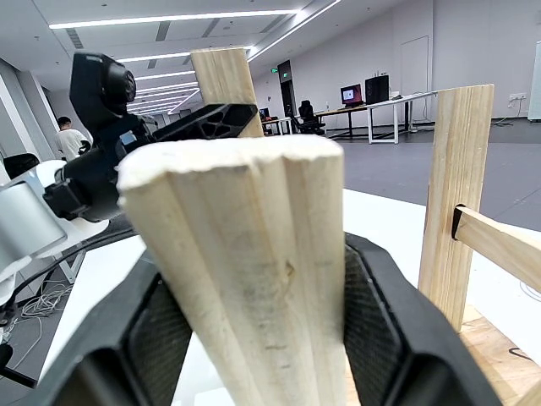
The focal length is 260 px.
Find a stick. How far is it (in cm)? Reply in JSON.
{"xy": [237, 217], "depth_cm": 5.9}
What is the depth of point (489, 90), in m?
0.167
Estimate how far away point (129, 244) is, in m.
0.623
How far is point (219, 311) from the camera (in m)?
0.069
